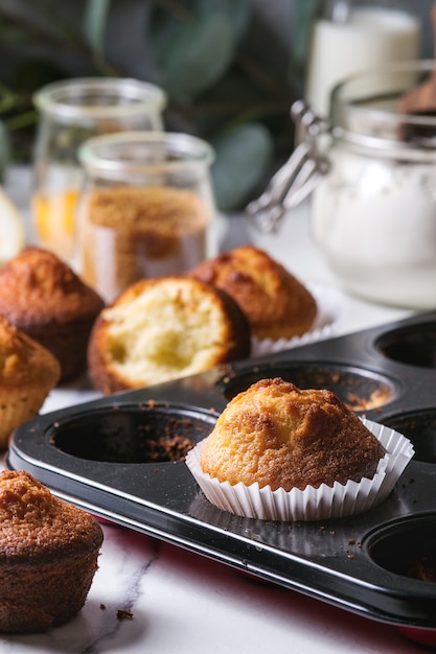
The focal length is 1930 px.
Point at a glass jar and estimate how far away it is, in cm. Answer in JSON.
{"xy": [65, 138], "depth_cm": 100.1}
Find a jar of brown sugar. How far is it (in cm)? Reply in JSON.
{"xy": [142, 207], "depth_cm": 89.8}
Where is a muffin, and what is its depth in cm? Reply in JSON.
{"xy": [295, 456], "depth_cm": 64.6}
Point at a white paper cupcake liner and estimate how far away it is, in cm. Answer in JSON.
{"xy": [310, 495], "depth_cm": 63.8}
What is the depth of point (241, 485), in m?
0.640
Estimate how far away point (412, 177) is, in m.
0.894
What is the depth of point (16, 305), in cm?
81.6
